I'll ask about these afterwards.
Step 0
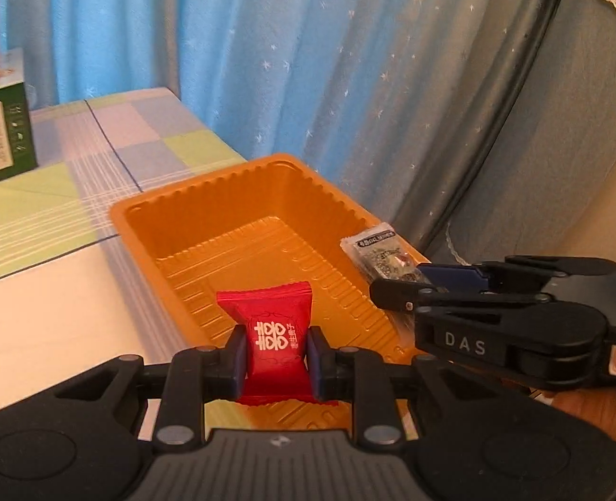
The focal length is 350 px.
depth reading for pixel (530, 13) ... 75cm
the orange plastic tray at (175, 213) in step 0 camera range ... 32cm
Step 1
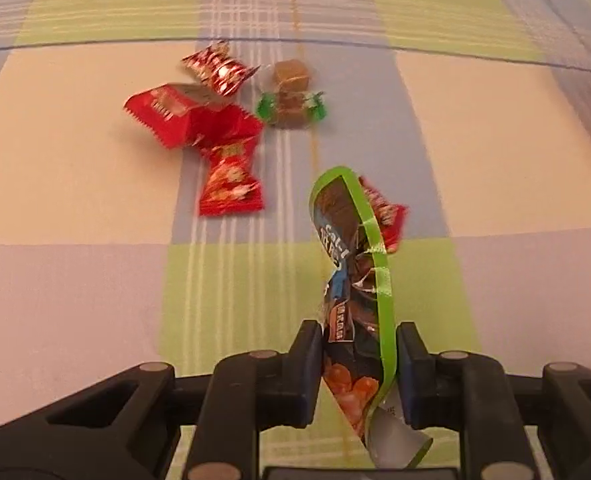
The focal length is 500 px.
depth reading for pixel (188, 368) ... 21cm
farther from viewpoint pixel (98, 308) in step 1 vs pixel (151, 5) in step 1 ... pixel (151, 5) in step 1
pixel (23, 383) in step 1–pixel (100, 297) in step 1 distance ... 6cm
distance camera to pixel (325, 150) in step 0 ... 103cm
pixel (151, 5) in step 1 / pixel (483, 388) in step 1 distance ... 38cm
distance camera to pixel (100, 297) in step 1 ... 23cm
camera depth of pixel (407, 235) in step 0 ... 141cm
